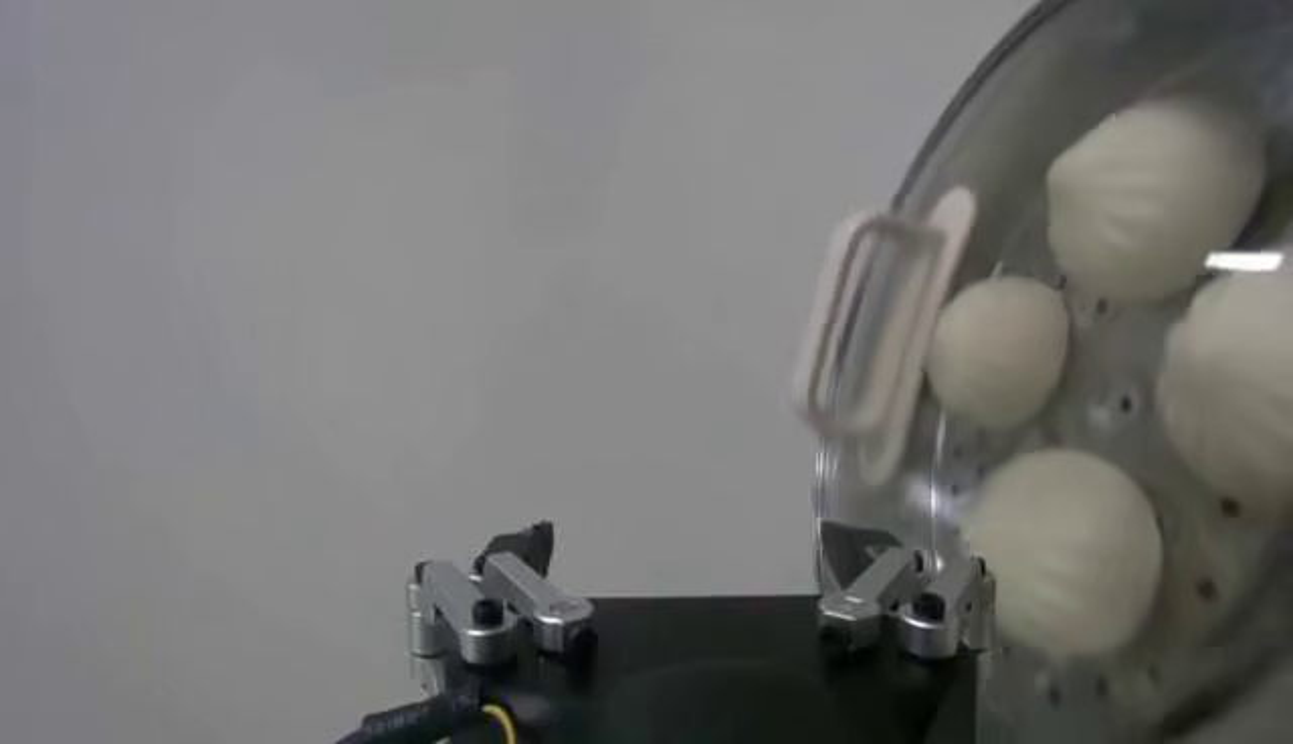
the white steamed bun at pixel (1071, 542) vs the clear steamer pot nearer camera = white steamed bun
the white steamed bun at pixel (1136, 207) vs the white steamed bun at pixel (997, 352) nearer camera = white steamed bun at pixel (1136, 207)
